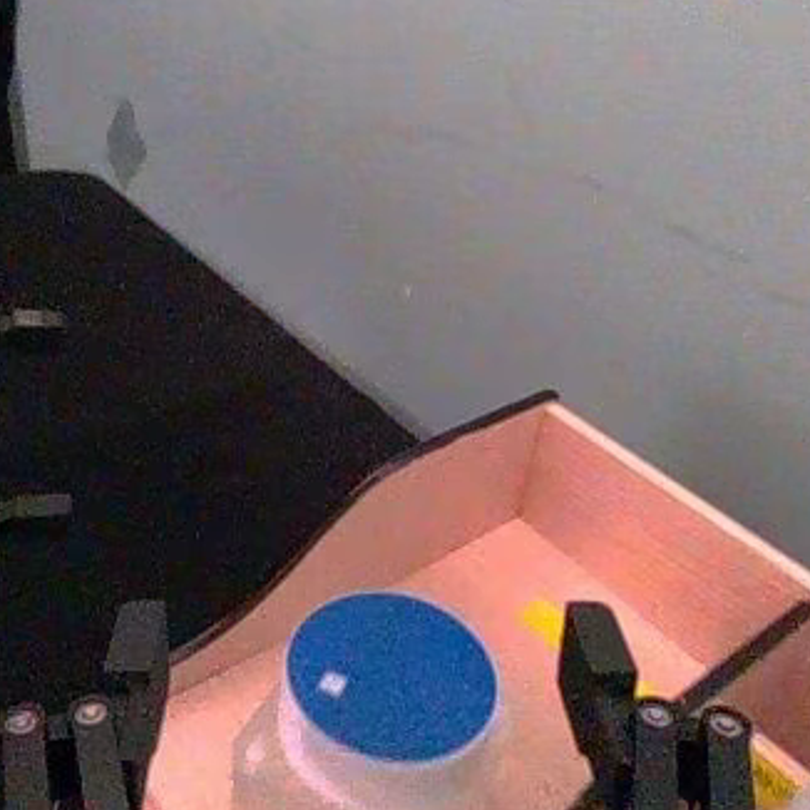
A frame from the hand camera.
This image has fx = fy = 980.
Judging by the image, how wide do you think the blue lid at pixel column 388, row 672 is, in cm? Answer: 4.9 cm
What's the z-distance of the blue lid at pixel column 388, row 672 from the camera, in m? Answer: 0.232 m
